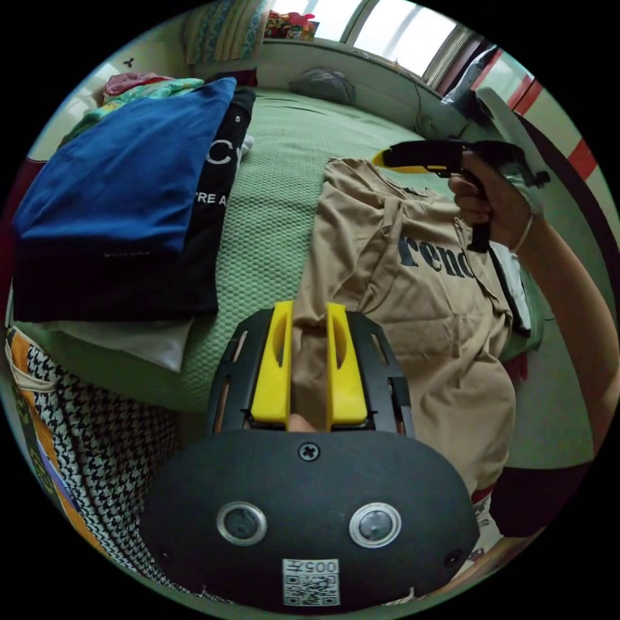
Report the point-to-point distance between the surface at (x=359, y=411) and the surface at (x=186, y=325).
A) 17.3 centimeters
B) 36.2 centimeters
A
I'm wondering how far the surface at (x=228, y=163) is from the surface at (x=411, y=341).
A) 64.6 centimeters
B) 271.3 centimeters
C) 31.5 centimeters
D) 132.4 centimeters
C
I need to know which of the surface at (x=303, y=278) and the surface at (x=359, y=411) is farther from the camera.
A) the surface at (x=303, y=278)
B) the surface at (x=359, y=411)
A
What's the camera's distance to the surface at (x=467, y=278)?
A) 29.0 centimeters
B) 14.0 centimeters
A
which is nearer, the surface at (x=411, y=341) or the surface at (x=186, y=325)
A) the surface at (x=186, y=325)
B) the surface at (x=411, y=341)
A
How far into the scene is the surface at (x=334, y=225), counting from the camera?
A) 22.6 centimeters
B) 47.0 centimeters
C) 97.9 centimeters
A
